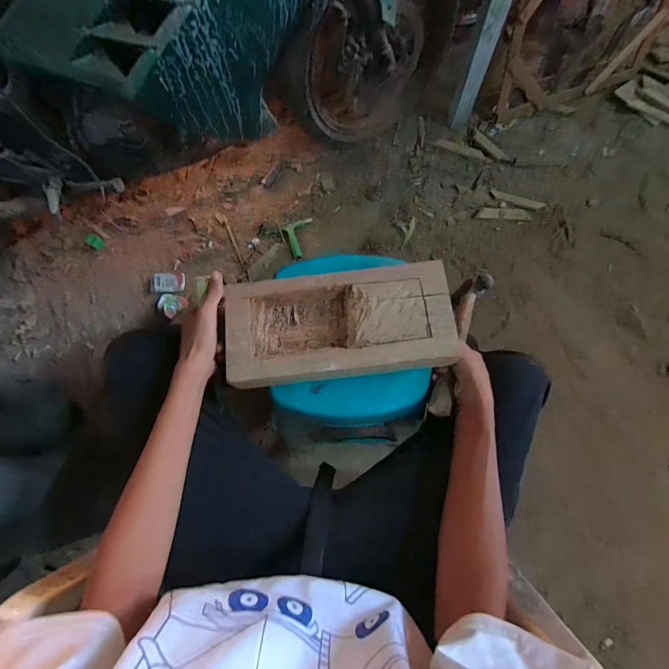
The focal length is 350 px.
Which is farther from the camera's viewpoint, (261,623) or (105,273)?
(105,273)

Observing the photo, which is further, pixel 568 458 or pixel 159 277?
pixel 159 277

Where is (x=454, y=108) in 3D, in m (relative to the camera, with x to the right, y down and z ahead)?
(0.399, -0.750, 1.148)

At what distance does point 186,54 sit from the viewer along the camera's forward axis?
0.631 metres

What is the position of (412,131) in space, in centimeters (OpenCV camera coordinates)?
(27.0, -69.6, 118.7)

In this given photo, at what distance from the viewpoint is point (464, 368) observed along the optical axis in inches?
17.37

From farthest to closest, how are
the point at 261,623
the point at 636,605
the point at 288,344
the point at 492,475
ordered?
the point at 636,605 > the point at 288,344 > the point at 492,475 > the point at 261,623

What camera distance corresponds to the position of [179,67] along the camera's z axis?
652 mm

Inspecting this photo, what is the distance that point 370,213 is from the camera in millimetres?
1108

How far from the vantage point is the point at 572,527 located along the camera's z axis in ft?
2.769

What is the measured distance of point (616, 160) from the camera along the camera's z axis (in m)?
1.147

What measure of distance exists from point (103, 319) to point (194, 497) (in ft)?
2.735

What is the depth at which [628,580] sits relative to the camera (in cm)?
77.6

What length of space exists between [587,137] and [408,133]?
23.41 inches

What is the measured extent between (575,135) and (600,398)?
887mm

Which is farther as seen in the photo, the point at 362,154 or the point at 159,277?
the point at 362,154

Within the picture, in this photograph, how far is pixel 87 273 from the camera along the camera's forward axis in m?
1.097

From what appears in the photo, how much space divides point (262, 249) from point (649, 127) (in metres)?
1.418

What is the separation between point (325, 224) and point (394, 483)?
33.83 inches

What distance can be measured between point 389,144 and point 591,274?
0.756m

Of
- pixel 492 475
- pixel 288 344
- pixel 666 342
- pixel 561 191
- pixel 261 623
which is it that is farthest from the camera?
pixel 561 191

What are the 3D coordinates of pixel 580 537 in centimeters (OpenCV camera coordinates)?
(59.0, 48.7, 82.9)

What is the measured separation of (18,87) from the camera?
26.24 inches
